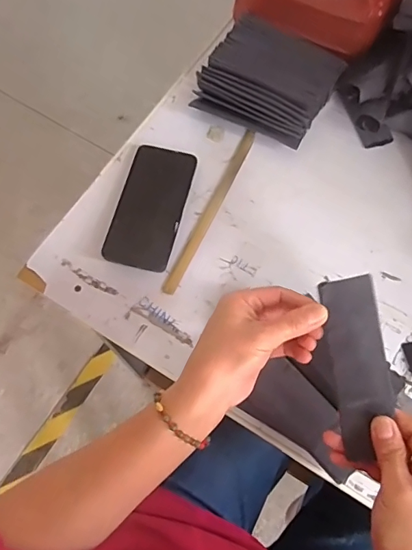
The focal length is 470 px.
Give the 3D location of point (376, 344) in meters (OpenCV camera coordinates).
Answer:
(0.139, 0.058, 0.371)

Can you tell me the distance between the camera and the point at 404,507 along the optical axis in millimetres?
319

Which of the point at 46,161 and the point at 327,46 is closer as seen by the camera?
the point at 327,46

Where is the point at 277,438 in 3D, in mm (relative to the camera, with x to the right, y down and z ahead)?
(79, 181, 497)

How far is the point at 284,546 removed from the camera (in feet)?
1.873

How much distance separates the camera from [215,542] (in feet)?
1.420

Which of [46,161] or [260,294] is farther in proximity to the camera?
[46,161]

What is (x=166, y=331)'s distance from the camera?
0.541 meters

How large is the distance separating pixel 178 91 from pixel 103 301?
1.013ft

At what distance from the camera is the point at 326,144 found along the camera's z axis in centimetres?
63.2

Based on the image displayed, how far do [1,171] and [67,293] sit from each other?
1183 mm

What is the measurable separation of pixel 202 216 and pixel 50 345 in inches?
35.99

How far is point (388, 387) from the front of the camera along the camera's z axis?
36.4 centimetres

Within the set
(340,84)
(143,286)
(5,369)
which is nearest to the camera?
(143,286)

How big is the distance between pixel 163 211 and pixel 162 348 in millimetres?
169

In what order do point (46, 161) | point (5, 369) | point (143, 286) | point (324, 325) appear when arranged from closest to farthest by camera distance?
1. point (324, 325)
2. point (143, 286)
3. point (5, 369)
4. point (46, 161)

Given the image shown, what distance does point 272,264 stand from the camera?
0.575 meters

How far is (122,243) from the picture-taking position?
576 millimetres

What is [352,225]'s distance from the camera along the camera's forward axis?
0.591 metres

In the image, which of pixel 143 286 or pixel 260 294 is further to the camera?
pixel 143 286

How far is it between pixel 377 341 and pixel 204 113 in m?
0.405

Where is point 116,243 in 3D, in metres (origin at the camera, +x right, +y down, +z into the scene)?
(-0.105, -0.035, 0.577)

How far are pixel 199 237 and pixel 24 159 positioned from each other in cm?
121.3
